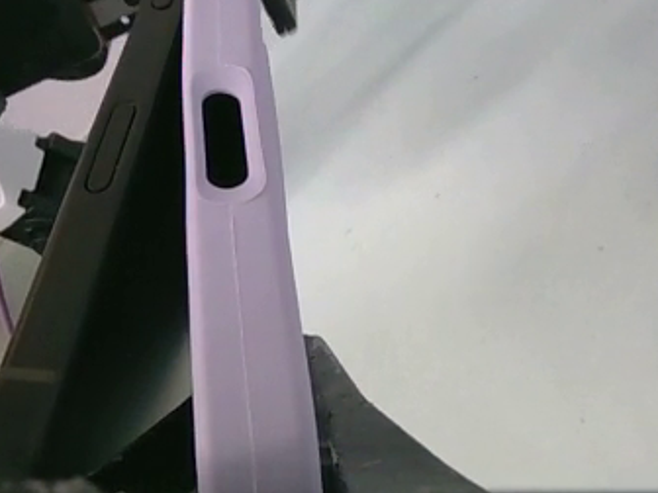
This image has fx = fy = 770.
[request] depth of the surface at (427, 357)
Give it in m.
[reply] Maybe 0.417 m.
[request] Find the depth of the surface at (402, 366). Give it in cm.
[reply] 42.7 cm, roughly.
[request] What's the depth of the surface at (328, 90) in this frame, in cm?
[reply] The surface at (328, 90) sits about 58.9 cm away.
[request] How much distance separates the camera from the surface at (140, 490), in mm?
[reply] Depth: 76 mm.
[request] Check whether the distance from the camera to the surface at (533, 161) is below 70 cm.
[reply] Yep.
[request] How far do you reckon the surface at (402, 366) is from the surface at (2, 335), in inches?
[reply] That's roughly 24.4 in.
